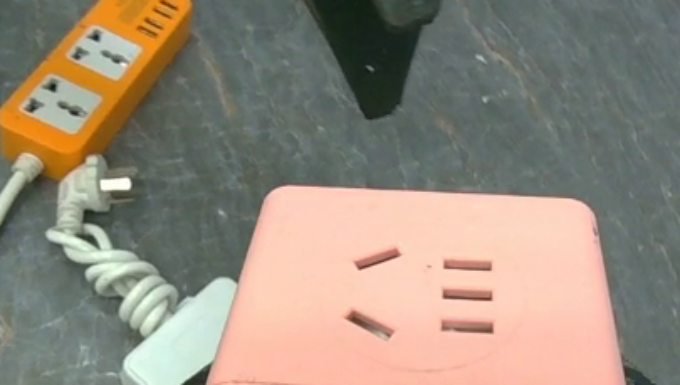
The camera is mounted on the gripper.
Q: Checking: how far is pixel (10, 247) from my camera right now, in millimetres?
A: 425
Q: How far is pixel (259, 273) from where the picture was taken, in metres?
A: 0.113
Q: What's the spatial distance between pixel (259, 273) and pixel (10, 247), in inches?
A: 14.0
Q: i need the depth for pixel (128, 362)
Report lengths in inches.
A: 14.8
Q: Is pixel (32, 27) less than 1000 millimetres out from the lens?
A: yes
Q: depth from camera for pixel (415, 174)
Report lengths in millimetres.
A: 543
